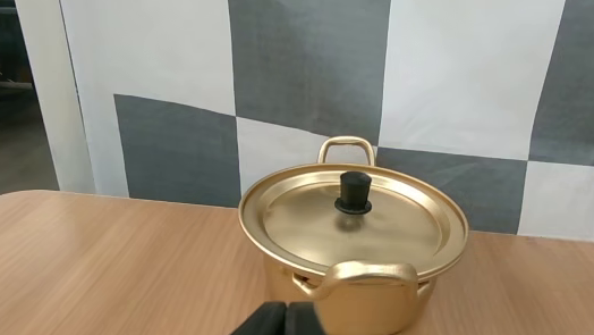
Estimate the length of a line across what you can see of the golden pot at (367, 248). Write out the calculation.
Physical size: about 16.2 cm
Opposite edges: (260, 179), (429, 296)
Size in the image = sqrt((429 - 260)^2 + (296 - 179)^2) = 206 px
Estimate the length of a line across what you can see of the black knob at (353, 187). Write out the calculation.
Physical size: about 3.1 cm
Opposite edges: (353, 172), (353, 214)
Size in the image = 214 - 172 = 42 px
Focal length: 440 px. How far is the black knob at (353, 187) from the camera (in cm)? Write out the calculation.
Depth = focal length * physical size / size in the image = 440 * 3.1 / 42 = 32.5 cm
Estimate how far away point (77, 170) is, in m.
0.537
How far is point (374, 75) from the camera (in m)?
0.429
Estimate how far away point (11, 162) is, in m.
1.910
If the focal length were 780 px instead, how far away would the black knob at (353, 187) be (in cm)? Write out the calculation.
Depth = focal length * physical size / size in the image = 780 * 3.1 / 42 = 57.6 cm
